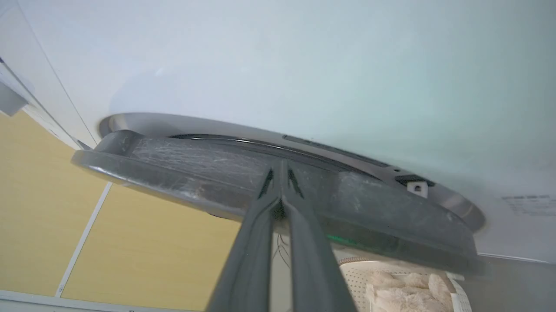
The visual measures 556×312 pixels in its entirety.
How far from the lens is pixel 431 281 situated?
40.2cm

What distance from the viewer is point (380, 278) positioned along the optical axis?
1.607 ft

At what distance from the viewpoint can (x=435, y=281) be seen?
0.39 metres

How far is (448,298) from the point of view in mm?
371

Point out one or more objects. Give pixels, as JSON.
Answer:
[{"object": "white front-loading washing machine", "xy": [304, 65]}]
